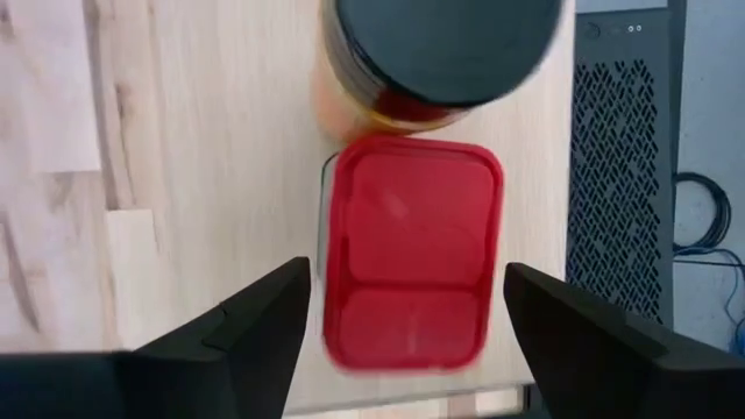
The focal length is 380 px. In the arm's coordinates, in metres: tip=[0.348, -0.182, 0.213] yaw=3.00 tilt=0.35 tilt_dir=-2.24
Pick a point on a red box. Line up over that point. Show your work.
Red box: pixel (410, 251)
Where the gripper would land: (410, 276)
Gap right in the picture ~ -0.002 m
Gap up in the picture ~ 0.008 m
Picture right, in the arm's axes = (cos(yaw), sin(yaw)) = (cos(3.00), sin(3.00)) = (-0.990, 0.141)
Picture up, in the arm's axes = (-sin(yaw), cos(yaw)) = (-0.141, -0.990)
Move = gap right * picture right + gap up * picture up = -0.002 * (-0.990, 0.141) + 0.008 * (-0.141, -0.990) = (0.001, -0.008) m
Goal = tip + move = (0.348, -0.182) + (0.001, -0.008) = (0.349, -0.190) m
Length of the move = sqrt(0.001**2 + (-0.008)**2) = 0.008 m
Lined up already (within 0.02 m)? 0.008 < 0.02, so yes
